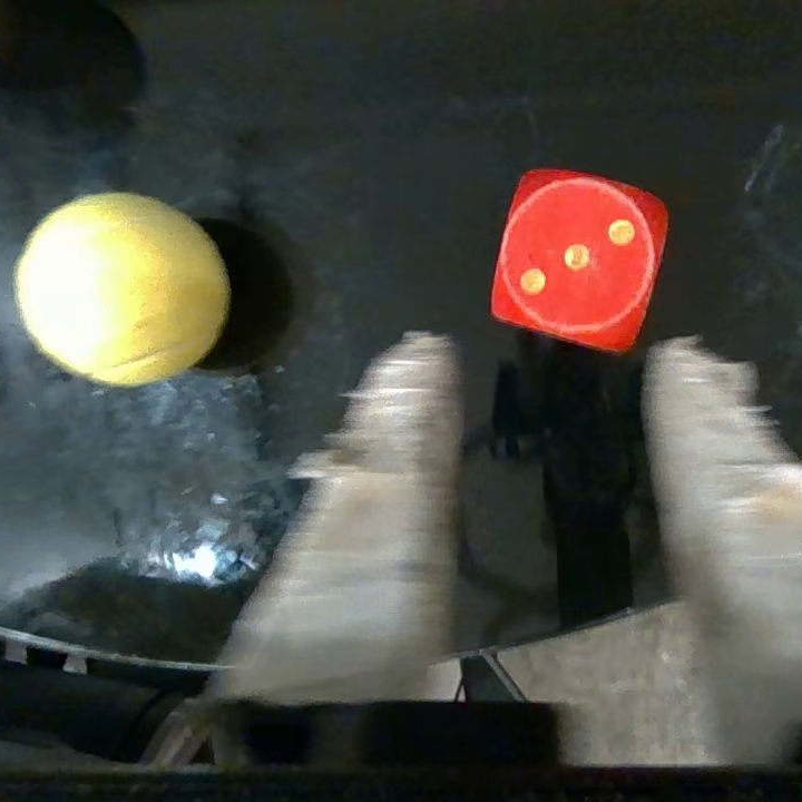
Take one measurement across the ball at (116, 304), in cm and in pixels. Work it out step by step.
Actual size ≈ 6.6 cm
Edges: (87, 378), (158, 200)
Size in pixels = √((158 - 87)² + (378 - 200)²) = 192 px
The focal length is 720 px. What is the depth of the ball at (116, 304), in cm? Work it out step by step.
Depth = focal length · actual size / size in pixels = 720 · 6.6 / 192 = 24.8 cm
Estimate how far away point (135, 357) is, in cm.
23.9
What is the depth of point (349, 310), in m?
0.281
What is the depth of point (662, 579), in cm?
27.4
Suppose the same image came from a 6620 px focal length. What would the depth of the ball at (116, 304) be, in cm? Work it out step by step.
Depth = focal length · actual size / size in pixels = 6620 · 6.6 / 192 = 227.6 cm
